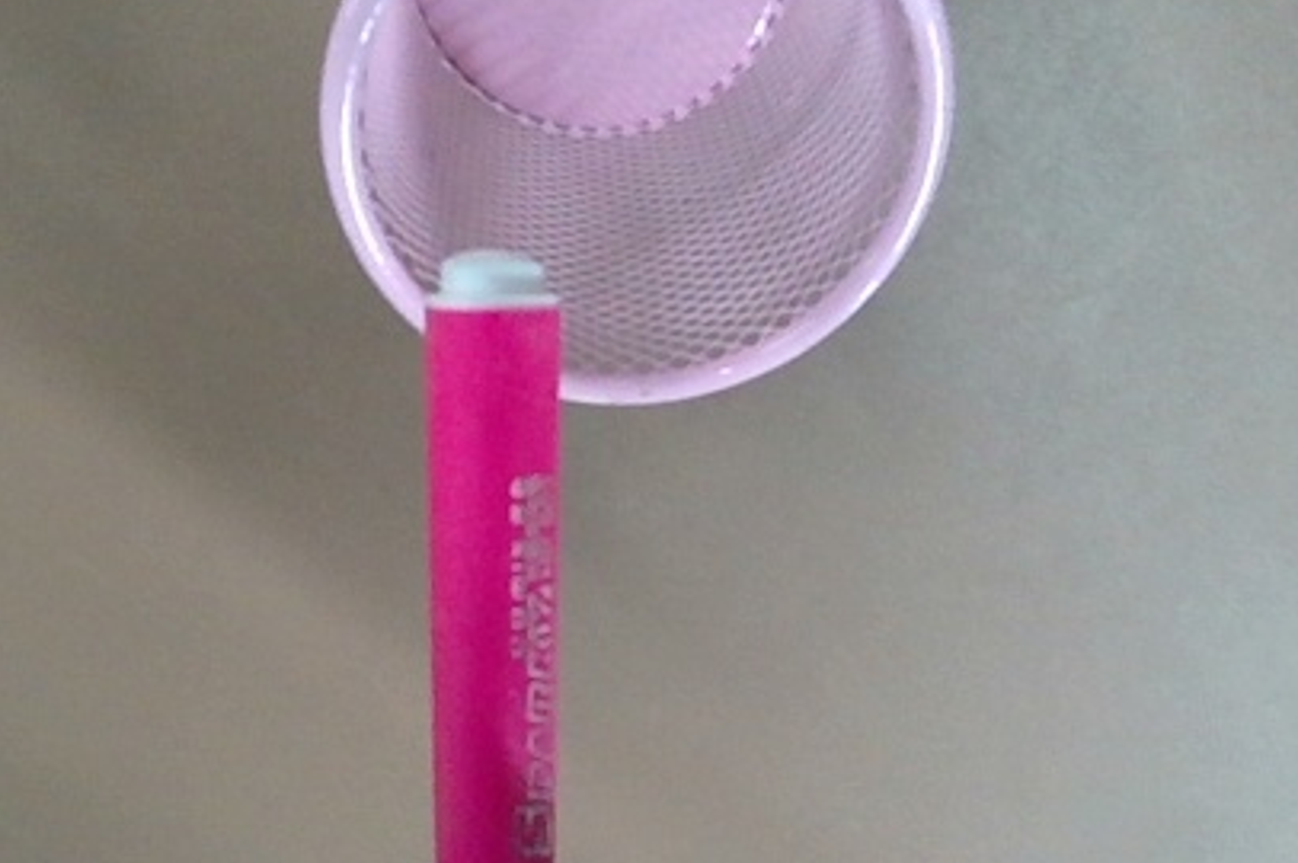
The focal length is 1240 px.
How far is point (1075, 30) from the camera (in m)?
0.263
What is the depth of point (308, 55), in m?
0.261
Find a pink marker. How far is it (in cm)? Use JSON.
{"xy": [490, 324], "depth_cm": 12.2}
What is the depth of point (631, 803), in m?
0.451
